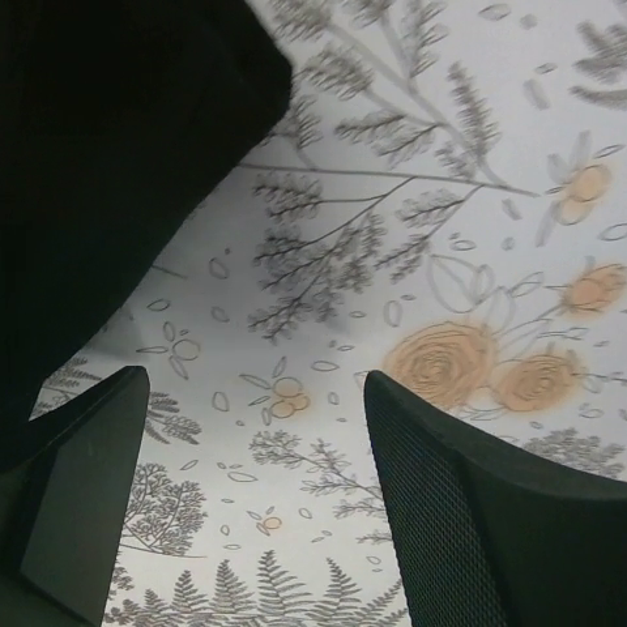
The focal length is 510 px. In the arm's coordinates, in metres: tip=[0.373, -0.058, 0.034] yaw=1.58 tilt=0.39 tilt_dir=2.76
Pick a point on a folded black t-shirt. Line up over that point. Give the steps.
Folded black t-shirt: at (5, 196)
Where the gripper would land: (245, 353)
Gap right in the picture ≈ -0.060 m
Gap up in the picture ≈ 0.053 m
Picture right, in the arm's axes = (cos(yaw), sin(yaw)) = (cos(1.58), sin(1.58)) = (-0.009, 1.000)
Picture up, in the arm's axes = (-sin(yaw), cos(yaw)) = (-1.000, -0.009)
Move = gap right × picture right + gap up × picture up = -0.060 × (-0.009, 1.000) + 0.053 × (-1.000, -0.009) = (-0.052, -0.060) m
Goal = tip + move = (0.373, -0.058) + (-0.052, -0.060) = (0.321, -0.118) m
Distance to move = √((-0.052)² + (-0.060)²) = 0.079 m
Lined up before moving (within 0.02 m)? 0.079 ≥ 0.02, so no
